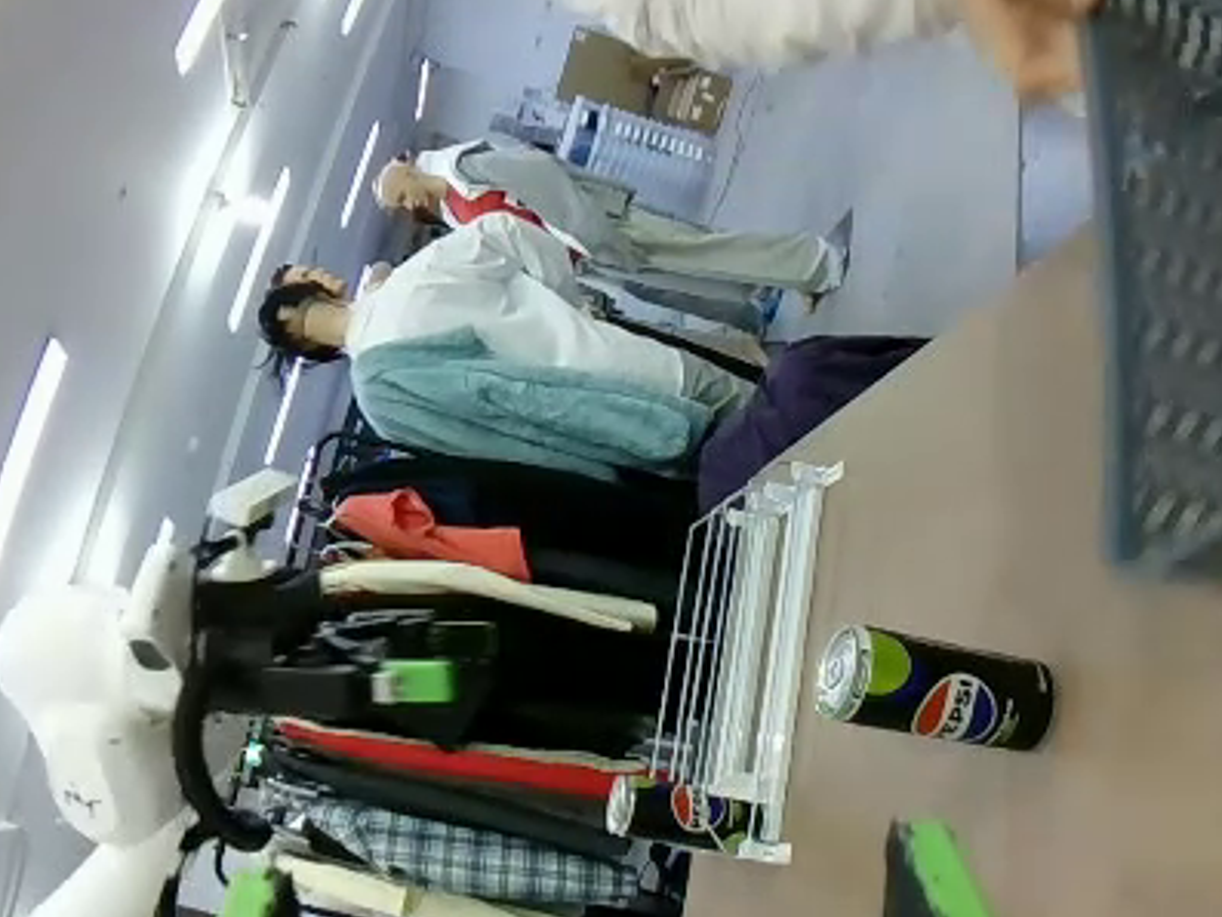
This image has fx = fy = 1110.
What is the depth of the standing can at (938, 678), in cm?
62.4
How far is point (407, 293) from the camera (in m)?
2.248
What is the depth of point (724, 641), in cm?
122.6
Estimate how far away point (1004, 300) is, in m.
0.788
